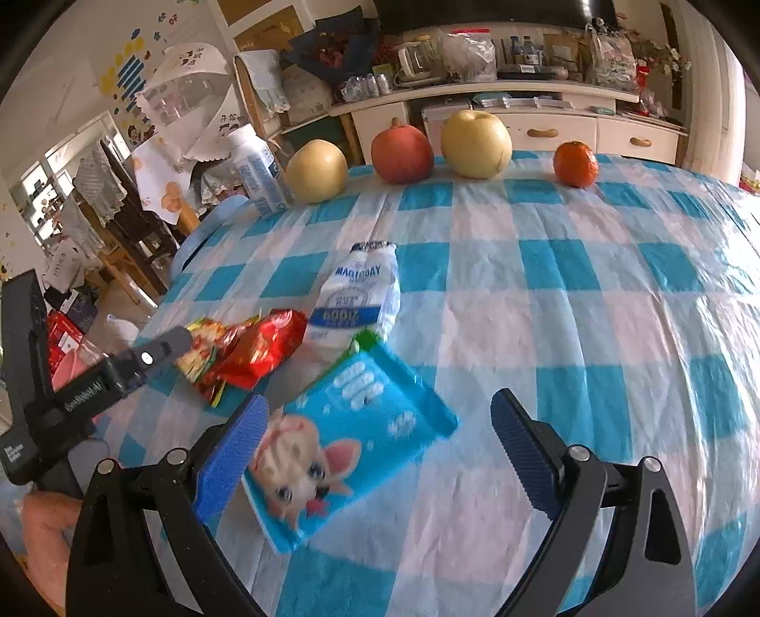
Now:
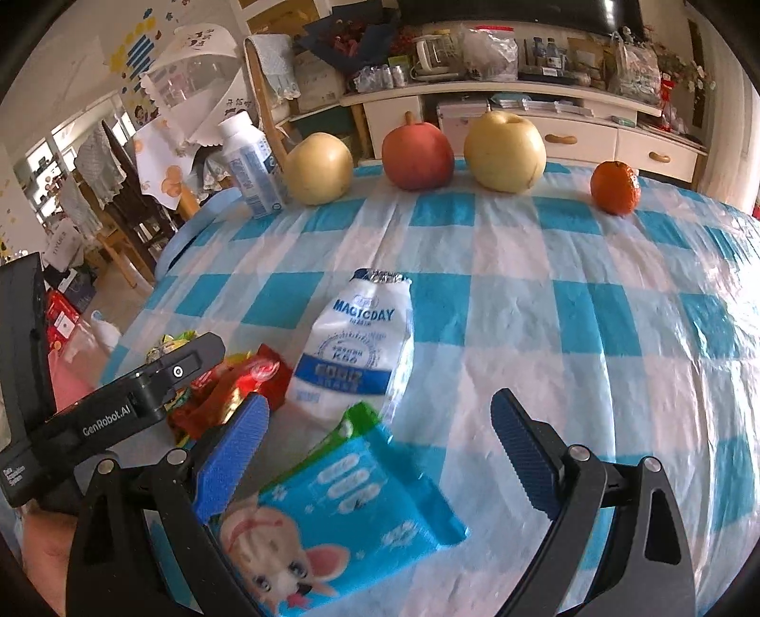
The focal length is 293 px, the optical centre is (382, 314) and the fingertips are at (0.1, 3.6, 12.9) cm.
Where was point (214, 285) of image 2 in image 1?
[230, 273]
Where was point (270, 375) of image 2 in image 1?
[287, 320]
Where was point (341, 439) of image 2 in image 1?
[351, 353]
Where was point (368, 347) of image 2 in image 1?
[362, 292]
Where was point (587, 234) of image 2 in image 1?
[550, 204]
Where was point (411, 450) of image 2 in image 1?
[406, 364]
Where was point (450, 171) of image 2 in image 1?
[430, 165]
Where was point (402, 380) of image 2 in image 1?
[390, 312]
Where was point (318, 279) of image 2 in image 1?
[324, 257]
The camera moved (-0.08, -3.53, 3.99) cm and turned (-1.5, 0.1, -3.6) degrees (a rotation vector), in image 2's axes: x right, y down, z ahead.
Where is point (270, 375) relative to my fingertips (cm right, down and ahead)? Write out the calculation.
In image 1: (287, 320)
Lens distortion: small
Without the rotation = (287, 320) rotated by (1.5, -0.1, 3.6) degrees = (286, 306)
Disparity in y = 306 − 375 = -69 px
Pixels from centre = 306 − 314 = -8 px
Depth = (focal length × move down − pixels from centre × move ahead) ÷ disparity = (293 × (-3.53) − (-8) × 3.99) ÷ (-69) = (-1034.29 − (-31.92)) ÷ (-69) = -1002.37 ÷ (-69) = 14.5 cm
Right of the camera ≈ -5.9 cm
Down from the camera ≈ 3.2 cm
From the fingertips = (right, down, depth) − fingertips = (-5.9, 3.2, 14.5) − (0.1, 3.6, 12.9) = (-6.0, -0.4, 1.6) cm
Between the fingers? no
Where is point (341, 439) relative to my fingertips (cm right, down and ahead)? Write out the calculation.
In image 1: (351, 353)
Lens distortion: too large to triangulate
Depth ≈ 11.0 cm
Right of the camera ≈ -1.6 cm
Down from the camera ≈ 5.1 cm
From the fingertips = (right, down, depth) − fingertips = (-1.6, 5.1, 11.0) − (0.1, 3.6, 12.9) = (-1.7, 1.5, -1.9) cm
Between the fingers? yes
